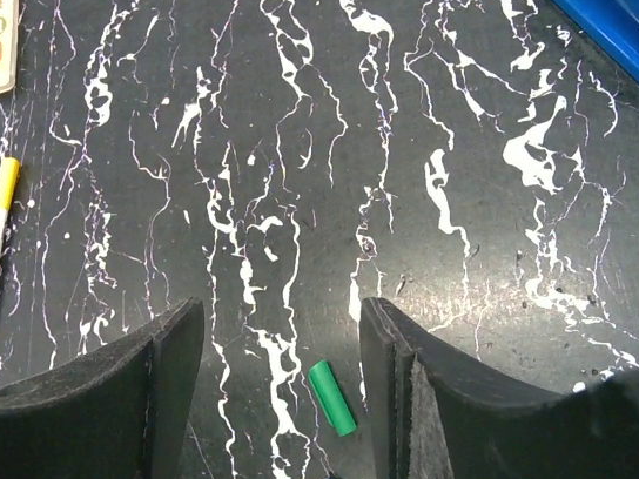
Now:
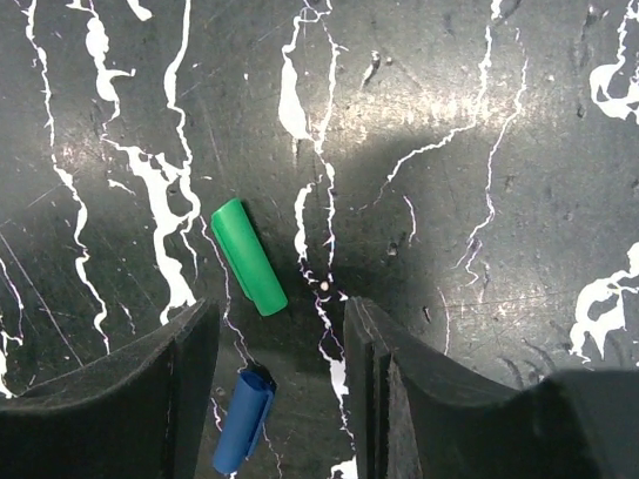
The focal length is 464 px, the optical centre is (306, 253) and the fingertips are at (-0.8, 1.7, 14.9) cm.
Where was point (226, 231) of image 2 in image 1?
[317, 379]
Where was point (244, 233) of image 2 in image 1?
[329, 380]
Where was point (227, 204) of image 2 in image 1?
[318, 363]
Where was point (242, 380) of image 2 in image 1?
out of view
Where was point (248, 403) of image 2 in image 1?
out of view
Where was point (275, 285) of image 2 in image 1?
[347, 415]
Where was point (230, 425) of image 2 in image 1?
out of view
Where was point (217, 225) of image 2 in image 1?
[312, 376]
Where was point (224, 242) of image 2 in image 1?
[316, 387]
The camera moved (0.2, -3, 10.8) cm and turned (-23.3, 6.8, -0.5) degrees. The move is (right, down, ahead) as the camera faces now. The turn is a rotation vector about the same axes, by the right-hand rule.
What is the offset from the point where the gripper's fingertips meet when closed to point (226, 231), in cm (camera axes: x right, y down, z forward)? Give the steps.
Match in image 1: (317, 379)
Lens distortion: small
Without the rotation = (317, 379) rotated by (23.3, -6.8, 0.5) degrees = (261, 187)
Disparity in y = 187 - 231 = -44 px
Pixels from centre = 187 - 253 = -66 px
Depth = (focal length * move down - pixels from centre * move ahead) / disparity = (464 * (-3) - (-66) * 10.8) / (-44) = (-1392 - (-712.8)) / (-44) = -679.2 / (-44) = 15.4 cm
Right of the camera = (x - centre x) * depth / focal length = (226 - 306) * 15.4 / 464 = -2.7 cm
Down from the camera = (y - centre y) * depth / focal length = (231 - 253) * 15.4 / 464 = -0.7 cm
Offset = (right, down, depth) - fingertips = (-2.7, -0.7, 15.4) - (-0.8, 1.7, 14.9) = (-1.9, -2.4, 0.5) cm
Would closing now pinch that exact spot? no
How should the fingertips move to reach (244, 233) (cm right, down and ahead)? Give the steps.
Match in image 1: (329, 380)
Lens distortion: small
Without the rotation = (329, 380) rotated by (23.3, -6.8, 0.5) degrees = (273, 188)
Disparity in y = 188 - 233 = -45 px
Pixels from centre = 188 - 253 = -65 px
Depth = (focal length * move down - pixels from centre * move ahead) / disparity = (464 * (-3) - (-65) * 10.8) / (-45) = (-1392 - (-702)) / (-45) = -690 / (-45) = 15.3 cm
Right of the camera = (x - centre x) * depth / focal length = (244 - 306) * 15.3 / 464 = -2.0 cm
Down from the camera = (y - centre y) * depth / focal length = (233 - 253) * 15.3 / 464 = -0.7 cm
Offset = (right, down, depth) - fingertips = (-2.0, -0.7, 15.3) - (-0.8, 1.7, 14.9) = (-1.2, -2.4, 0.4) cm
Would closing now pinch that exact spot? no
